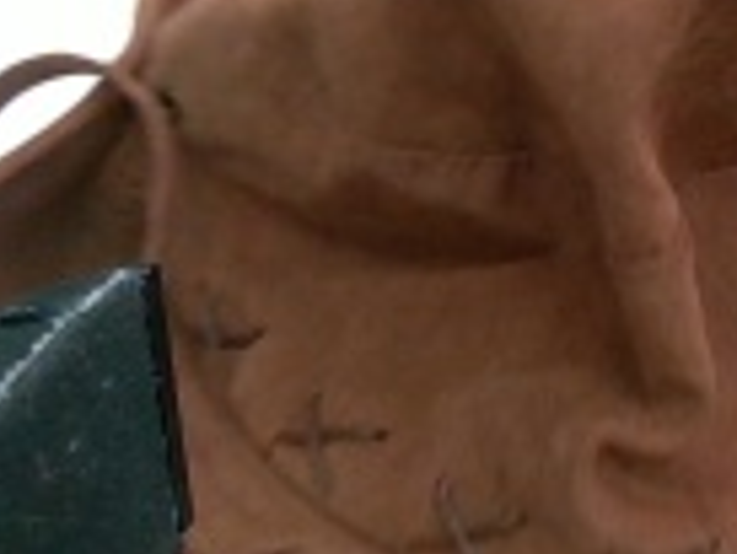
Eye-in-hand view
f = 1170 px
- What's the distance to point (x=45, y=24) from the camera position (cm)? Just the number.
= 39.8
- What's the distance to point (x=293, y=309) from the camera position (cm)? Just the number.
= 25.1
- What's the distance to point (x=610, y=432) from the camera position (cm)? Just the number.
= 19.0
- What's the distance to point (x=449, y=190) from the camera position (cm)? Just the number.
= 21.1
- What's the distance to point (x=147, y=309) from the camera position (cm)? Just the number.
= 9.5
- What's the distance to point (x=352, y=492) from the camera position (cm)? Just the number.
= 22.8
